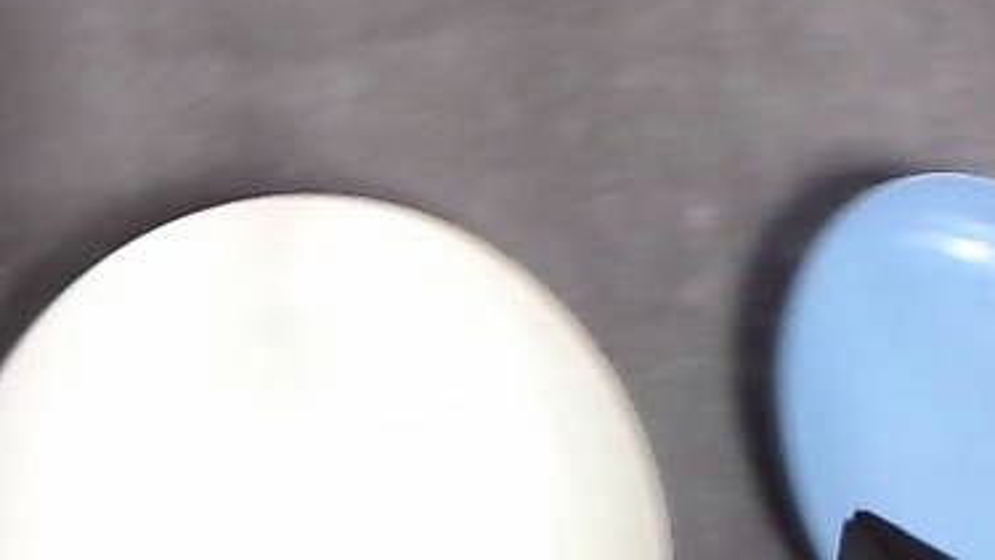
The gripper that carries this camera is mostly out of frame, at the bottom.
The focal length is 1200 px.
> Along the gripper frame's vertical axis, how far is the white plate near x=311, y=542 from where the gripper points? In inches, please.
5.0 inches down.
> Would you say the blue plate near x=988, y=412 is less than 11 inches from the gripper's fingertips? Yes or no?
No.
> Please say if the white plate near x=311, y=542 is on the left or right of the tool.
Left.
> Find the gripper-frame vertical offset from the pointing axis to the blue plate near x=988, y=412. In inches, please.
5.5 inches down.
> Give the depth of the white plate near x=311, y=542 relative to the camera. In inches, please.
13.7 inches.
